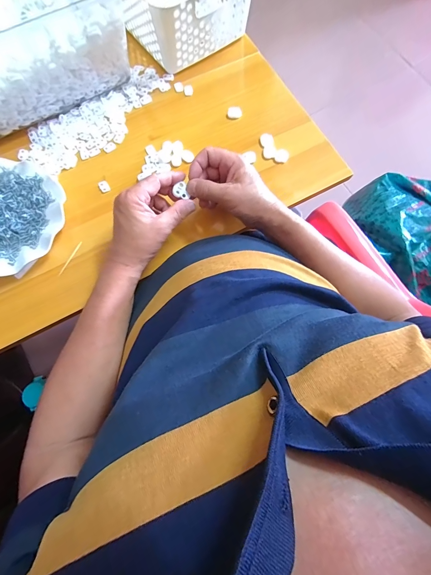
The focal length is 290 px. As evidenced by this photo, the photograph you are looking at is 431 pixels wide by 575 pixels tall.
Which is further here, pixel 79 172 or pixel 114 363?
pixel 79 172

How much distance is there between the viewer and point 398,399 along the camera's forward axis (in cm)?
16.8

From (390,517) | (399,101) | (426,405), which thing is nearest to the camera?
(390,517)

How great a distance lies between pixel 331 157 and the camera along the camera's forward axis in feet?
1.573

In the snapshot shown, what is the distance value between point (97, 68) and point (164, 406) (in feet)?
1.677

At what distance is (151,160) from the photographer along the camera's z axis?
1.514 ft

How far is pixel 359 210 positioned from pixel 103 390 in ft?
2.366

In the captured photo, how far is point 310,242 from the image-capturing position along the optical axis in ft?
1.237

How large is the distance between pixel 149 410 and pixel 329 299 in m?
0.202

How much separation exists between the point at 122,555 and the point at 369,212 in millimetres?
787

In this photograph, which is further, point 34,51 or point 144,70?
point 144,70

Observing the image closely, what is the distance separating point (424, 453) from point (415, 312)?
0.940 ft

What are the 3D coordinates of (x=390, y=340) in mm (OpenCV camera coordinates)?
(126, 38, 208)

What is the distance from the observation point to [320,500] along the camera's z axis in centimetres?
13.9

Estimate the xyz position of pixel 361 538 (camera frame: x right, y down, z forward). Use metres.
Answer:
(0.064, 0.110, 0.126)

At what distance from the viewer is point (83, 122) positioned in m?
0.480

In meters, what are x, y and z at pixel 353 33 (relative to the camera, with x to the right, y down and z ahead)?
(0.600, -1.104, 1.260)

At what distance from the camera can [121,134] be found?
47.8 centimetres

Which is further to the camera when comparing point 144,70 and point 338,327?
point 144,70

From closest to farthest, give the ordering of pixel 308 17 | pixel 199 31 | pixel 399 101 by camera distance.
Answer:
1. pixel 199 31
2. pixel 399 101
3. pixel 308 17

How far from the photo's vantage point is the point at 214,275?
30.8cm

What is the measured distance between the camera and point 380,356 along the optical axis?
194 millimetres

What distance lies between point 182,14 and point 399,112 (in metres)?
1.222
